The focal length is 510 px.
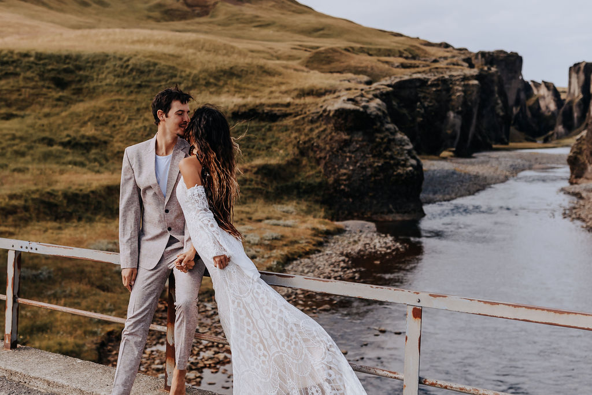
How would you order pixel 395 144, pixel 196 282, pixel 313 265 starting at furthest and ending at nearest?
pixel 395 144 → pixel 313 265 → pixel 196 282

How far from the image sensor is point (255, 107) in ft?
121

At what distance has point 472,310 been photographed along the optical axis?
2.90 m

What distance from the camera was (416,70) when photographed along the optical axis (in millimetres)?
79312

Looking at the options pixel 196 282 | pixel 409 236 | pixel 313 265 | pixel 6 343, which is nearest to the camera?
pixel 196 282

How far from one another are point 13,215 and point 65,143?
10.4 m

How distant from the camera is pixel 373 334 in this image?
13.8 m

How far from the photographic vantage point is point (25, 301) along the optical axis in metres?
4.76

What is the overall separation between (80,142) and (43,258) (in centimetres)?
1542

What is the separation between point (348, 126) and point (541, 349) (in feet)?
69.1

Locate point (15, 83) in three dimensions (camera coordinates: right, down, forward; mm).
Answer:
(-20153, -8177, 36875)

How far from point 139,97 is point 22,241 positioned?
36708 mm

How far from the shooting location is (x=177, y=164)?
3.91 m

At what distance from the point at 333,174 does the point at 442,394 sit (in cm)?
2138

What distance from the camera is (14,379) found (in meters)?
4.38

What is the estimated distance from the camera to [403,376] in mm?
3295

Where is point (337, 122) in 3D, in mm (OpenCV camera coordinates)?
(2646, -4811, 32875)

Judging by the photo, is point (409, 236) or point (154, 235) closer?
point (154, 235)

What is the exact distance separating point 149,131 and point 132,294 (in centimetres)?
3297

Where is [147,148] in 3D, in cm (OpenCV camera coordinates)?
(-114, -37, 393)

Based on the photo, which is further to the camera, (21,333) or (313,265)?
(313,265)

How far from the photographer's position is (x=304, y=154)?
33188 mm

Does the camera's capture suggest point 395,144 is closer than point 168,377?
No
